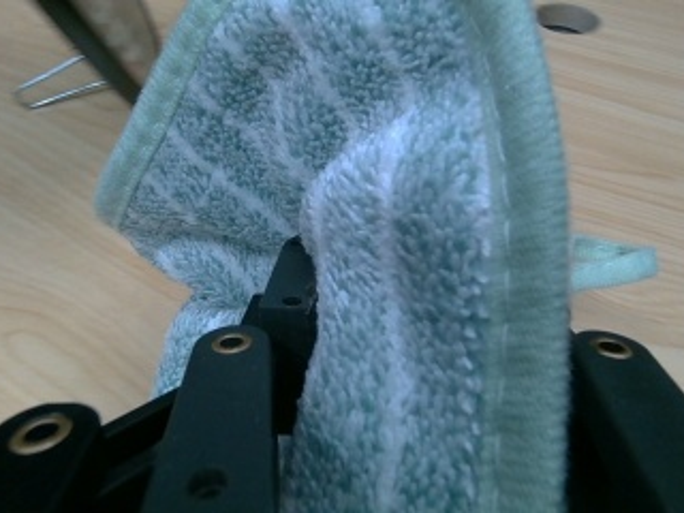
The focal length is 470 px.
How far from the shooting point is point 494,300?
62 millimetres

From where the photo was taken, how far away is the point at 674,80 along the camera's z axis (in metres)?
0.288

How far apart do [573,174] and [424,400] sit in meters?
0.211

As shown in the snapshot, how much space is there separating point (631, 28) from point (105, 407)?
401 millimetres

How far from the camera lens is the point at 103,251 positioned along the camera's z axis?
215 millimetres

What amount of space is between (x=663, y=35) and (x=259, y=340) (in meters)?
0.385

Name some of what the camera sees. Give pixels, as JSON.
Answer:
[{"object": "towel", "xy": [407, 214]}]

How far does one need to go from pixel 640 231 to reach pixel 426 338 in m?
0.195

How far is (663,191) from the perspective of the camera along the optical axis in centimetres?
22.8

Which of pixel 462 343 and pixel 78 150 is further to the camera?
pixel 78 150

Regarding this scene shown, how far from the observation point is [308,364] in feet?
0.275

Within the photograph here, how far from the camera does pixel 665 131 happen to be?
25.7 centimetres

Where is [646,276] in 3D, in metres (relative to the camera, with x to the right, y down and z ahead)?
(0.130, 0.009, 0.192)

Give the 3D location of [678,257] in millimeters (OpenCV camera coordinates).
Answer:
(152, 1, 203)

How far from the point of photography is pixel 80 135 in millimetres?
268

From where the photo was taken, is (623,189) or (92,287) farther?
(623,189)

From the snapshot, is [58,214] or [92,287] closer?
[92,287]

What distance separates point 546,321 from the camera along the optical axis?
61mm
